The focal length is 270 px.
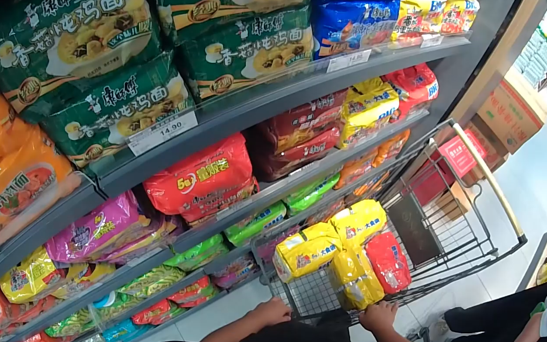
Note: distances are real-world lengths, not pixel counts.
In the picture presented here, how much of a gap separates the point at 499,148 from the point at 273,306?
1.819 m

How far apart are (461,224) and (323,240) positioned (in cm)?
51.9

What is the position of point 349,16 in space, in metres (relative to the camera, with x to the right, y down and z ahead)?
(0.109, -0.234, 0.343)

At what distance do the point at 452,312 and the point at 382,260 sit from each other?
3.178ft

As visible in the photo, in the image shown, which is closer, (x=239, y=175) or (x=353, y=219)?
(x=239, y=175)

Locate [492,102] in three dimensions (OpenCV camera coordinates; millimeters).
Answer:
(1332, -463, 1203)

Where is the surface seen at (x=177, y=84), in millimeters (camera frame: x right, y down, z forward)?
(-119, -110, 307)

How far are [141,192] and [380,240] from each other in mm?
892

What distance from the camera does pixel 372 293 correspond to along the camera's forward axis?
822mm

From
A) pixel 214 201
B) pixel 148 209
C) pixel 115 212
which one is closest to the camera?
pixel 115 212

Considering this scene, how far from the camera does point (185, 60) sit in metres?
0.309

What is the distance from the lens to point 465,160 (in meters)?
1.299

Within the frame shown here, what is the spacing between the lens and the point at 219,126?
1.293ft

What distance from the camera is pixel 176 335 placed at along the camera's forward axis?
4.153ft

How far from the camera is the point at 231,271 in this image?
1.175 metres

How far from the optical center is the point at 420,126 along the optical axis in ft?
3.370

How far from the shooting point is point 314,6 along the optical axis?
1.072 ft

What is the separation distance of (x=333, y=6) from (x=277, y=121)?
0.255m

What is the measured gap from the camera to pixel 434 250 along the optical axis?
85.7 centimetres

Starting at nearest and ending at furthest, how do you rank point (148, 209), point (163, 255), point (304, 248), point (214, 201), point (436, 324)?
1. point (148, 209)
2. point (214, 201)
3. point (163, 255)
4. point (304, 248)
5. point (436, 324)

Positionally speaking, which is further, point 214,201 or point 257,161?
point 257,161

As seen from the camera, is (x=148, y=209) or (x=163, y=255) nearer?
(x=148, y=209)

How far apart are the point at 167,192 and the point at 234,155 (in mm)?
127
